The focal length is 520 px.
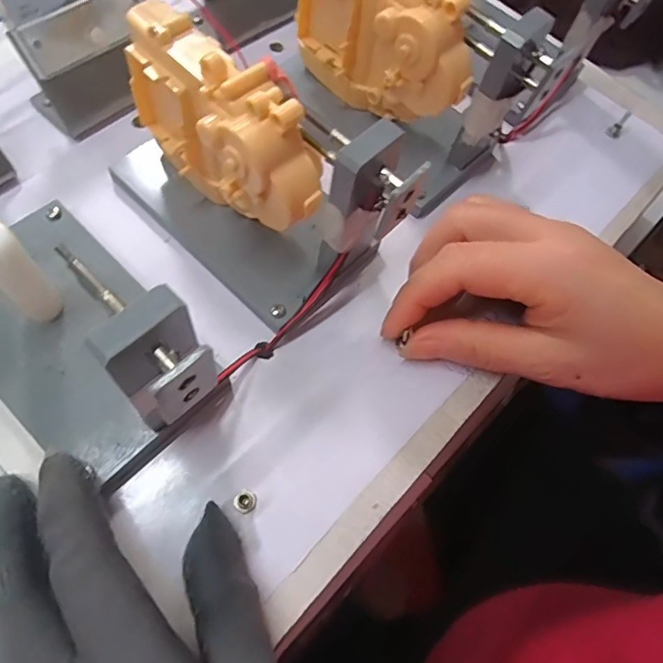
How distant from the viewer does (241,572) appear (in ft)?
0.59

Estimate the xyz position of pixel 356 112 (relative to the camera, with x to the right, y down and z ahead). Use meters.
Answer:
(0.014, -0.121, 0.285)

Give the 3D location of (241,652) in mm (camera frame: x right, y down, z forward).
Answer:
(-28, 101, 162)

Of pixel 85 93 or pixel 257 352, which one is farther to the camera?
pixel 85 93

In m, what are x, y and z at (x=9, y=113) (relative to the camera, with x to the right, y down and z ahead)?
(-0.166, -0.113, 0.266)

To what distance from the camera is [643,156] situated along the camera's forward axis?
310 mm

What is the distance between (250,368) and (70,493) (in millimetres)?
83

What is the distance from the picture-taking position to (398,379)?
229 millimetres

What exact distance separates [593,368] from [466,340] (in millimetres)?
51

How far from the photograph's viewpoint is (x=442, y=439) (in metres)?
0.22

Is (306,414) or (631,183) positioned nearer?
(306,414)

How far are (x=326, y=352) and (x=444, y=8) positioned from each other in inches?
6.11

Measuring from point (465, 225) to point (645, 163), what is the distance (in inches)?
6.61

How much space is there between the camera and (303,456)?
213mm

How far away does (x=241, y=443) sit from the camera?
0.21 metres

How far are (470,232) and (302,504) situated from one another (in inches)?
5.16

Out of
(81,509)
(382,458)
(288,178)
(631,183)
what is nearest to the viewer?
(81,509)

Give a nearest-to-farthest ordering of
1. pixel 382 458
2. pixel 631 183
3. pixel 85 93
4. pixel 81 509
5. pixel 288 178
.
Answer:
1. pixel 81 509
2. pixel 288 178
3. pixel 382 458
4. pixel 85 93
5. pixel 631 183

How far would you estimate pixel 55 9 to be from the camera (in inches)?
9.20

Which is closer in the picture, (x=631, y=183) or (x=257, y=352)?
(x=257, y=352)

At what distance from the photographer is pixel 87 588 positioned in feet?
0.51

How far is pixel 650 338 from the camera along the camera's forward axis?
0.659 feet

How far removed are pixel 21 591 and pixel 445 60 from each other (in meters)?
0.26
